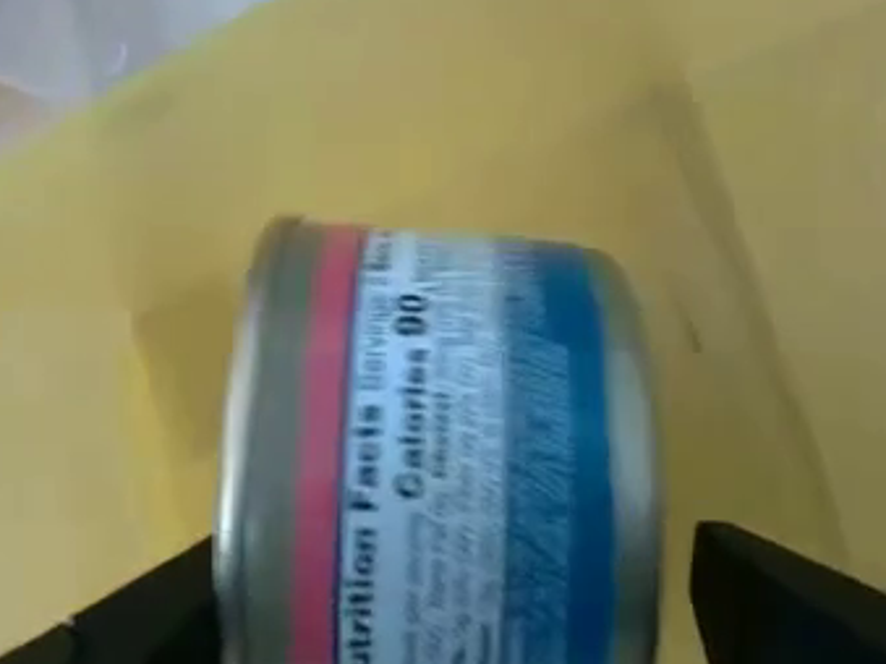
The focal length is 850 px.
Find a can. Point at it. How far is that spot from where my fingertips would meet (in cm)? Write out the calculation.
Where the fingertips would meet: pixel (484, 554), depth ≈ 10.9 cm
Can: pixel (440, 550), depth ≈ 7.9 cm
Forward = object depth − fingertip depth = 7.9 − 10.9 = -3.0 cm
Right of the fingertips ≈ -0.7 cm
Down from the fingertips ≈ -0.5 cm
Straight-line distance = √(forward² + right² + down²) = √((-3.0)² + (-0.7)² + (-0.5)²) = 3.1 cm
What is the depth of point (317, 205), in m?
0.19
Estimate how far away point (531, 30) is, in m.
0.17
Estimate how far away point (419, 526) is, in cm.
7.9
